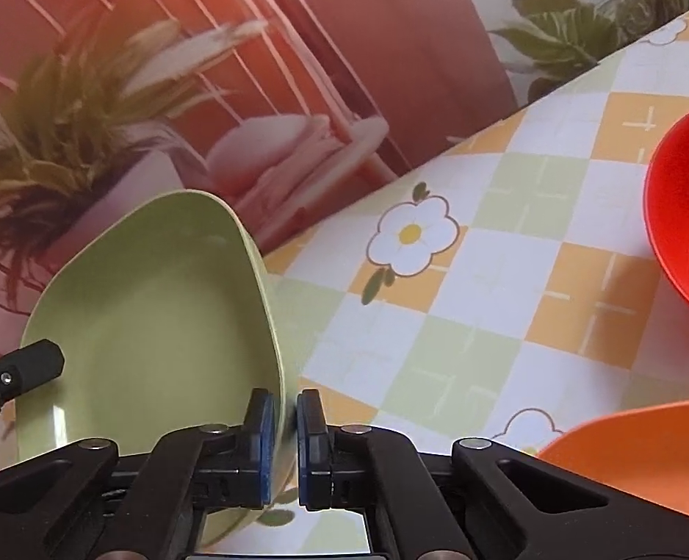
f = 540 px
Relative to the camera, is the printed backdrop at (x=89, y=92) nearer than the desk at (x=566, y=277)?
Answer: Nope.
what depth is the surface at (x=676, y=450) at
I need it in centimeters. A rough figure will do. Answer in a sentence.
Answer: The surface at (x=676, y=450) has a depth from the camera of 16 cm.
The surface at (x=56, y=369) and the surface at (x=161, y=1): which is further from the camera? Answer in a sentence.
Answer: Of the surface at (x=56, y=369) and the surface at (x=161, y=1), the camera is farther from the surface at (x=161, y=1).
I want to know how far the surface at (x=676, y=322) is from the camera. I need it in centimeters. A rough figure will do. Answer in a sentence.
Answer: The distance from the camera to the surface at (x=676, y=322) is 22 cm.
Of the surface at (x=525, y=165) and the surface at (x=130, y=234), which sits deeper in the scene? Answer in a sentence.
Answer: Of the two, the surface at (x=525, y=165) and the surface at (x=130, y=234), the farther is the surface at (x=525, y=165).
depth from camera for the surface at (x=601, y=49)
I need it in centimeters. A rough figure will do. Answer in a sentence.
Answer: The camera sees the surface at (x=601, y=49) at a depth of 44 cm.
